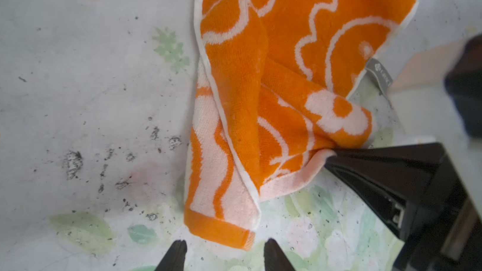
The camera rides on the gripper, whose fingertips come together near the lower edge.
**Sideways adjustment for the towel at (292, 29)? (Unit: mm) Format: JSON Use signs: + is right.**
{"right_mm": 65}

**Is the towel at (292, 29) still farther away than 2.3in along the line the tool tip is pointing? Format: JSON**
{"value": true}

